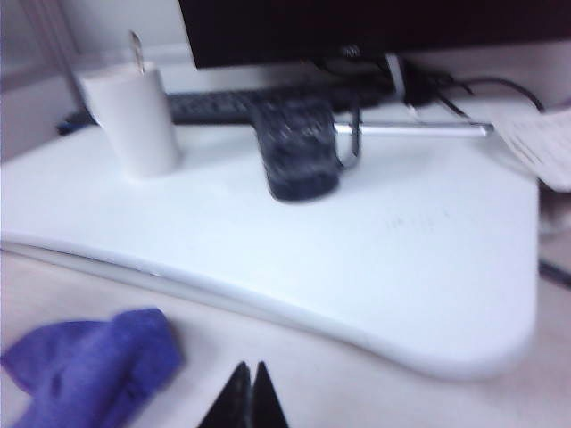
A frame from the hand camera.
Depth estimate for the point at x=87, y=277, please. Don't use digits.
Forty centimetres.
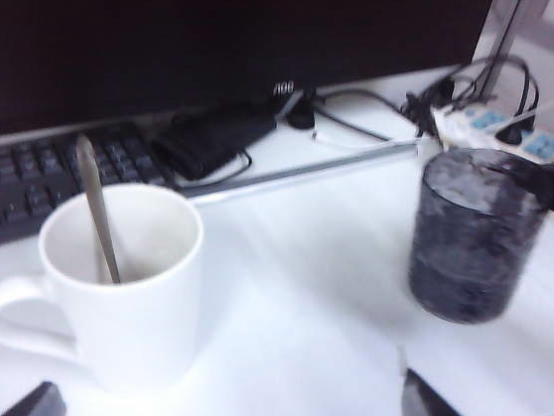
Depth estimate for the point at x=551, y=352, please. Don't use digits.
Thirty-six centimetres.
